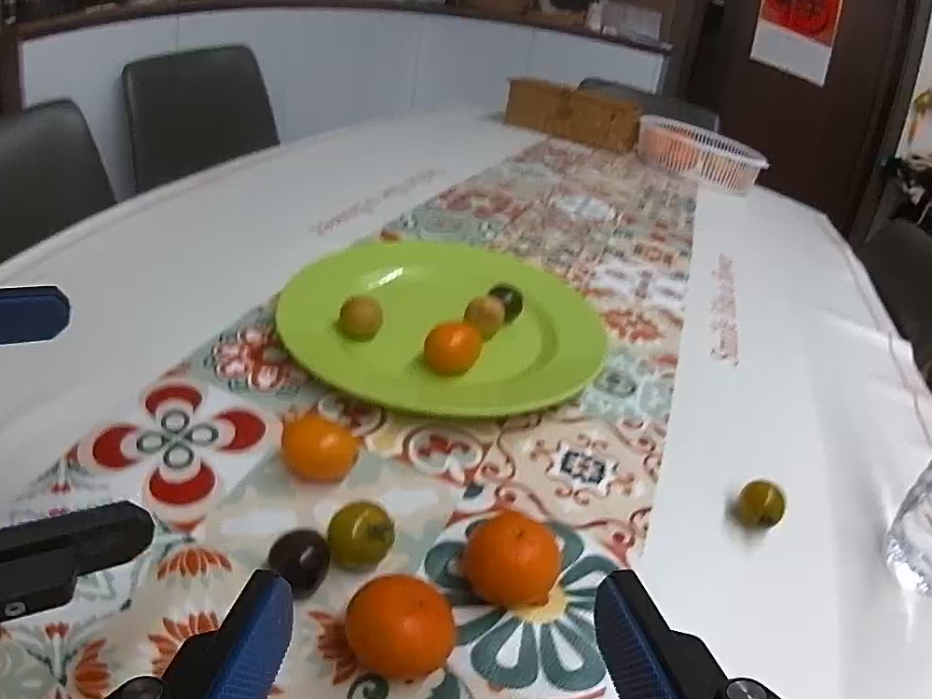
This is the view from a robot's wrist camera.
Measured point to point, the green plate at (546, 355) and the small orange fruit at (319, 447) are 17.0 cm apart.
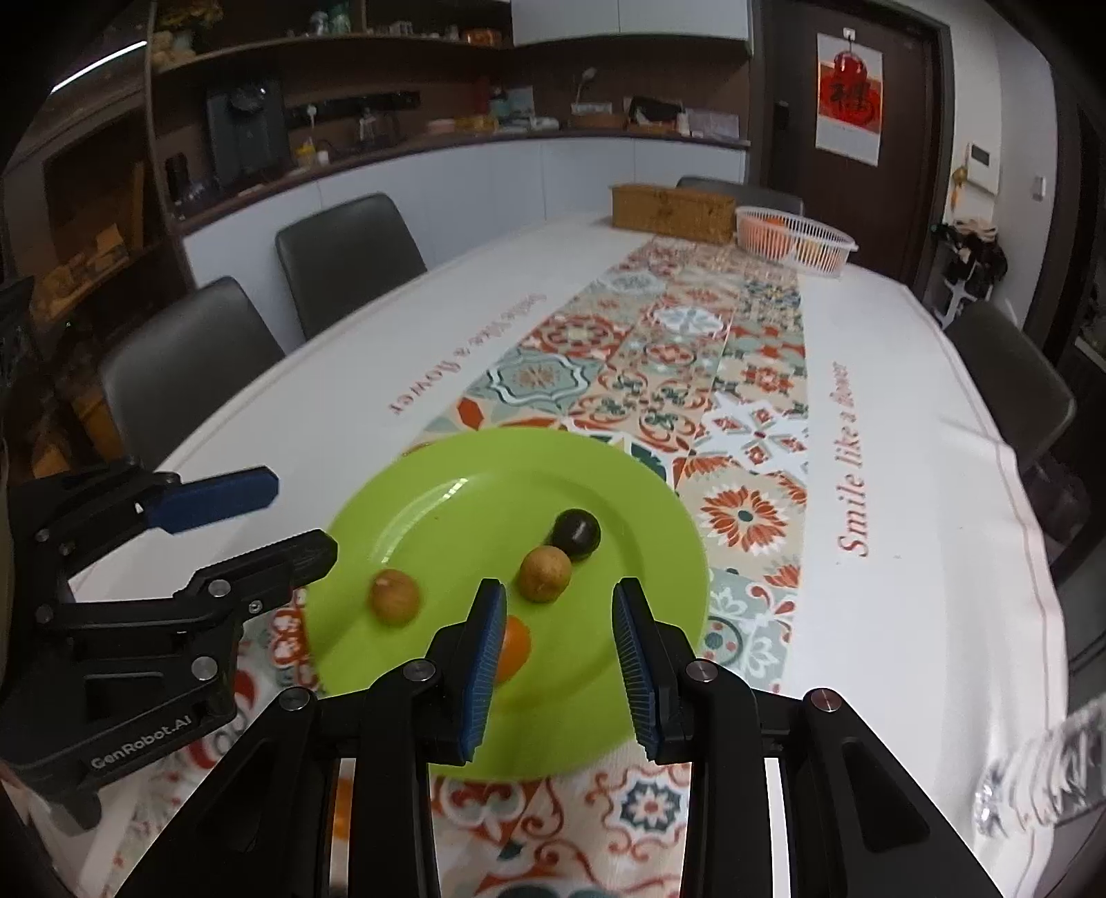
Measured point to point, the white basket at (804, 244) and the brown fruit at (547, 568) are 79.0 cm apart.
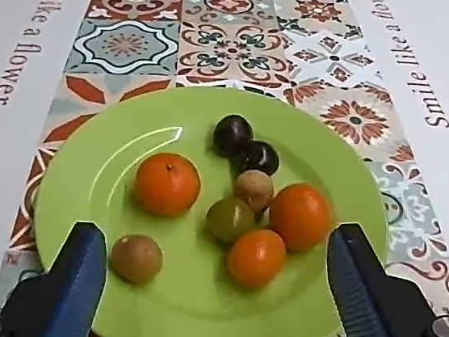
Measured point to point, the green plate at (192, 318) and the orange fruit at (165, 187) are 8.0 cm apart.
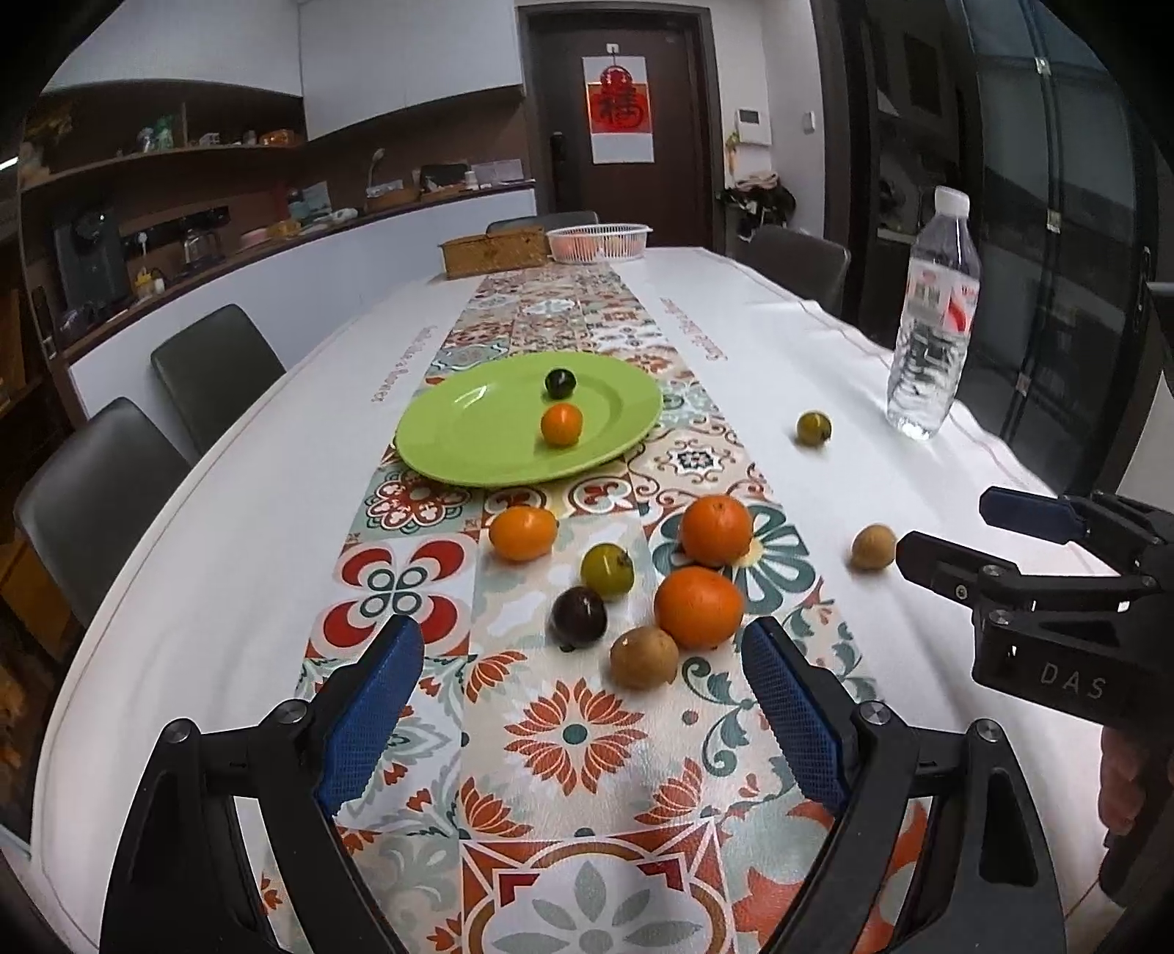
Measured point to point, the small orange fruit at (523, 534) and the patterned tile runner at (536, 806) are 13.7 cm apart.
